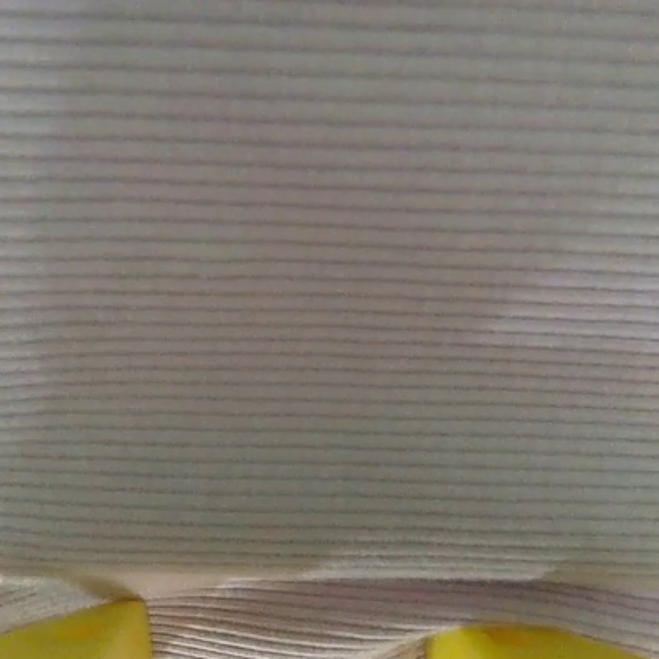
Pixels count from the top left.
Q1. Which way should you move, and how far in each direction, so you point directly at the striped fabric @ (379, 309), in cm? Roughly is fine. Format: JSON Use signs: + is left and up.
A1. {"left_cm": -1, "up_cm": 5}

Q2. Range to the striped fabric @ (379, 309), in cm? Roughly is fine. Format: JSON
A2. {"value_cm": 7}

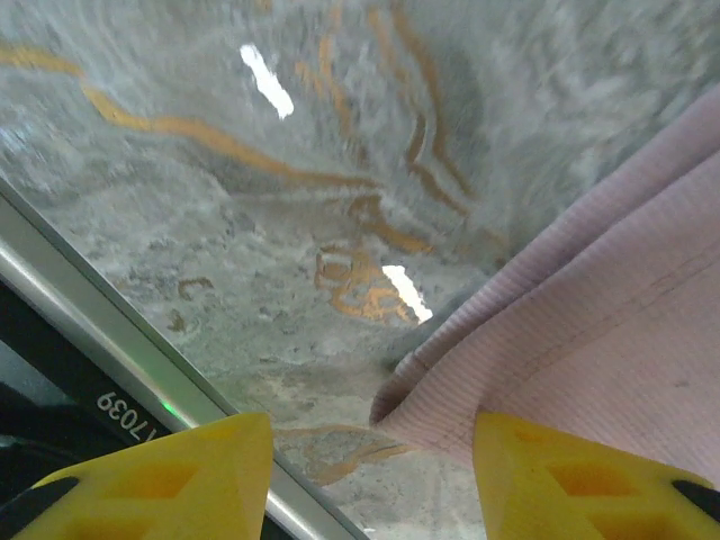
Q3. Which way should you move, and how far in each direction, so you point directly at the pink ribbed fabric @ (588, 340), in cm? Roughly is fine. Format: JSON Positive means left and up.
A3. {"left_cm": -4, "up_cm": 2}

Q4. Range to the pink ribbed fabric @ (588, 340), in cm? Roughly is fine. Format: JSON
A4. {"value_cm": 9}

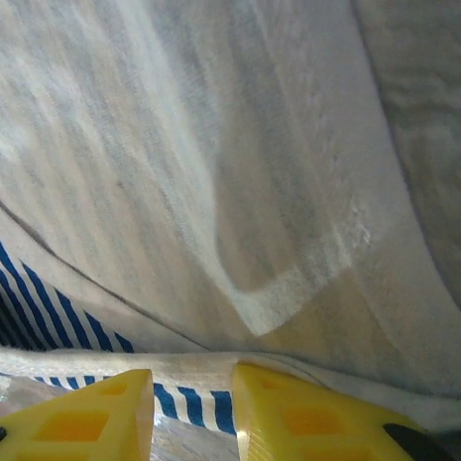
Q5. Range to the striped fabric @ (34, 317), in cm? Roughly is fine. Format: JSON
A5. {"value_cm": 13}

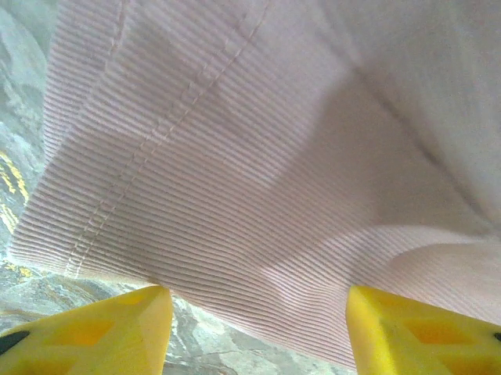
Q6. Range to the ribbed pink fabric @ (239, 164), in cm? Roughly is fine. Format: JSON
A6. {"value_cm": 8}

